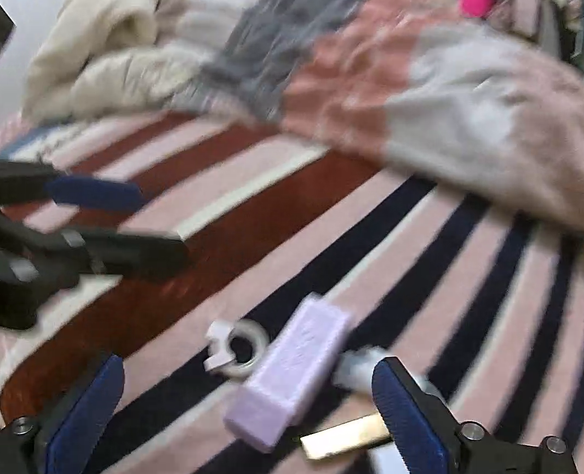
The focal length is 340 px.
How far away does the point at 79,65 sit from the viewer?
509mm

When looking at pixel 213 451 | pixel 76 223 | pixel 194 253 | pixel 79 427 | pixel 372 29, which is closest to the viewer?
pixel 79 427

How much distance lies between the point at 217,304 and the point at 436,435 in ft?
0.724

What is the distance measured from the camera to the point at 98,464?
164mm

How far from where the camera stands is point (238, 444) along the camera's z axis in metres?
0.189

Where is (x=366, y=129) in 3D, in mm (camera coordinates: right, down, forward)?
(96, -134, 403)

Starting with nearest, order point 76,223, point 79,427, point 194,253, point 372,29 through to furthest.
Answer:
point 79,427 → point 194,253 → point 76,223 → point 372,29

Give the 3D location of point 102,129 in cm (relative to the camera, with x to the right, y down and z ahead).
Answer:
(-32.3, -19.7, 50.6)

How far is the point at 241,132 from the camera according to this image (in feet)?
1.535

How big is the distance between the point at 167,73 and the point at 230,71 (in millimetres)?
120

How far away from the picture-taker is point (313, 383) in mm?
201

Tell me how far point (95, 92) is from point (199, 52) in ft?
0.672

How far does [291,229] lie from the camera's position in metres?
0.329

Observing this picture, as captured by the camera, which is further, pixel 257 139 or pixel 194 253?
pixel 257 139

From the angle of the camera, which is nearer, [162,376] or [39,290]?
[39,290]

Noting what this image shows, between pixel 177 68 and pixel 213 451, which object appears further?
pixel 177 68

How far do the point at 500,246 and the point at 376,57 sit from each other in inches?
10.71

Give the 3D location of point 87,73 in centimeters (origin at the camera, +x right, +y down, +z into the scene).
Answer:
(-36.5, -32.1, 49.5)

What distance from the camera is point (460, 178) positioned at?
0.355 metres

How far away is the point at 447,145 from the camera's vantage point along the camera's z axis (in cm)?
35.3

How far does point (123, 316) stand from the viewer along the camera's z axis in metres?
0.253

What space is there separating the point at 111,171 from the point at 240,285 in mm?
273

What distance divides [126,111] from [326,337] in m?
0.551
